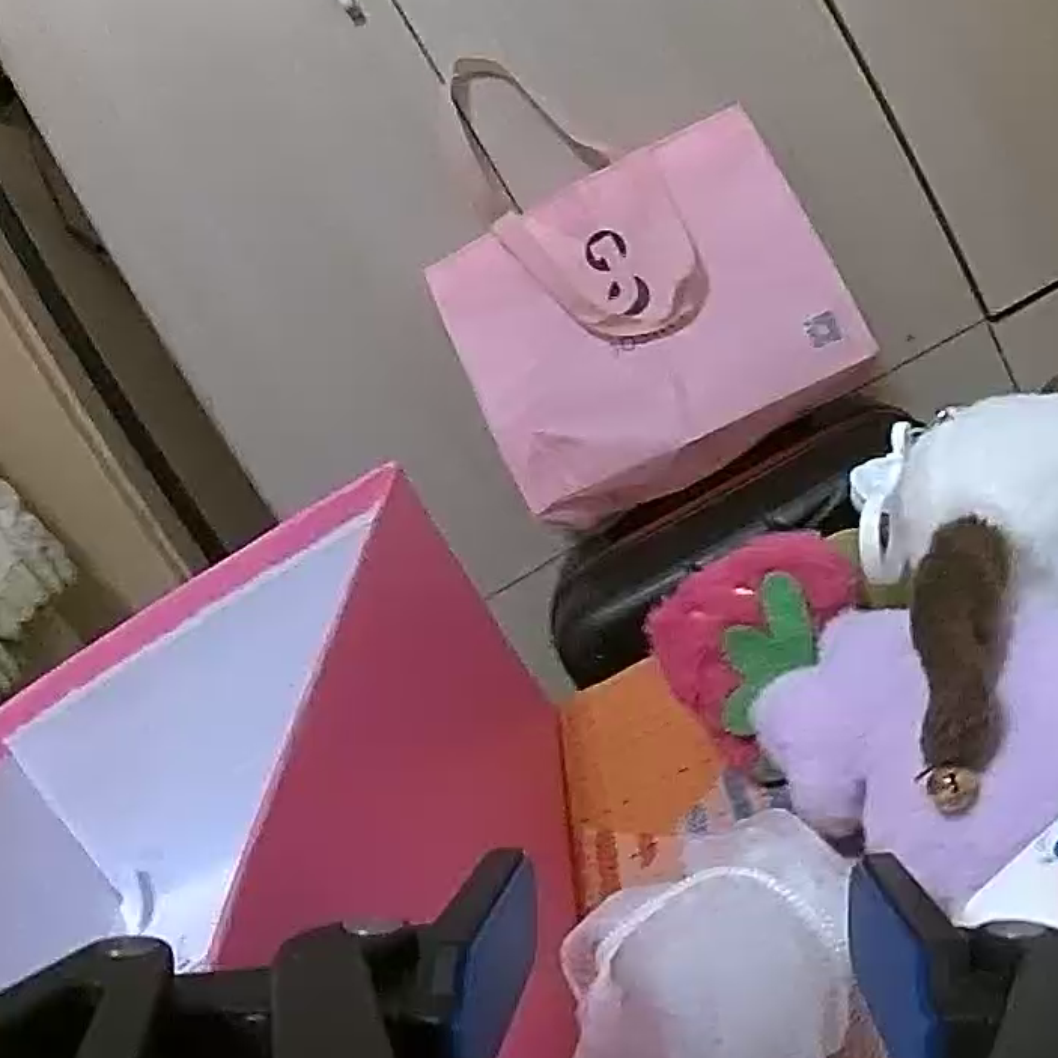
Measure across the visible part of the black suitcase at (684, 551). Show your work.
Physical size ≈ 34.8 cm
Endpoints: (549, 636), (907, 413)
Size in the image = sqrt((907 - 549)^2 + (636 - 413)^2) = 422 px
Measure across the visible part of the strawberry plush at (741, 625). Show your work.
Physical size ≈ 5.8 cm
Endpoints: (688, 710), (802, 529)
Size in the image = sqrt((802 - 688)^2 + (710 - 529)^2) = 214 px
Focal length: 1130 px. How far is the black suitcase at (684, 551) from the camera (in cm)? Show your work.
Depth = focal length * physical size / size in the image = 1130 * 34.8 / 422 = 93.2 cm
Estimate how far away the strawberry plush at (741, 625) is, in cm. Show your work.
Depth = focal length * physical size / size in the image = 1130 * 5.8 / 214 = 30.6 cm
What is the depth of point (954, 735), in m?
0.211
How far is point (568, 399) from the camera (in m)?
0.912
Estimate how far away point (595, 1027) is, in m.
0.186
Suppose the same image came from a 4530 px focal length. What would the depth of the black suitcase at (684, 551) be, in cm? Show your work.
Depth = focal length * physical size / size in the image = 4530 * 34.8 / 422 = 373.6 cm
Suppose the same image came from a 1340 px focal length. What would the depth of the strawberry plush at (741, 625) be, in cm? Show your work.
Depth = focal length * physical size / size in the image = 1340 * 5.8 / 214 = 36.3 cm
